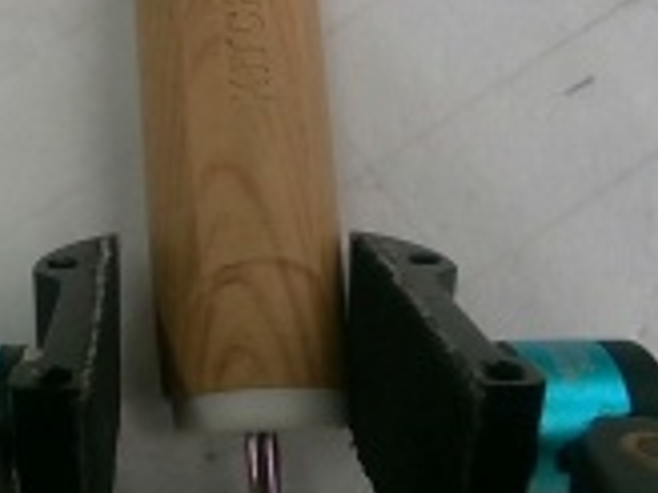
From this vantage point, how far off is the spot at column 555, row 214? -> 12.2 centimeters or so.
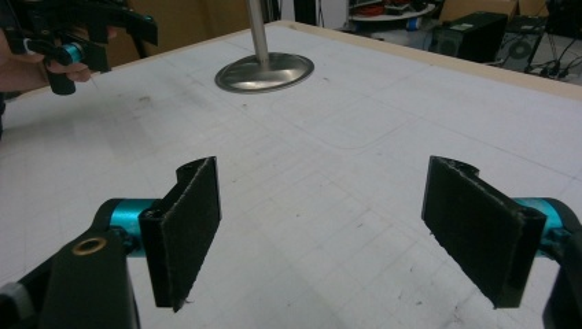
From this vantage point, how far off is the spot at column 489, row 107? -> 30.5 centimeters or so.
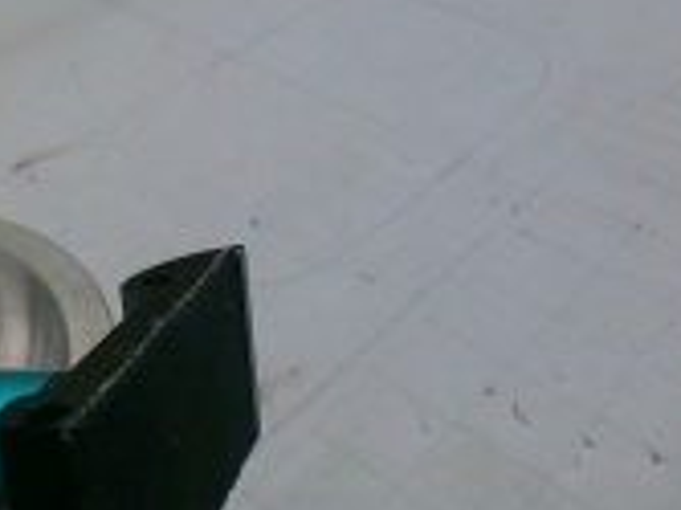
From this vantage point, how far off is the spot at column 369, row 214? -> 24.6 centimeters or so.
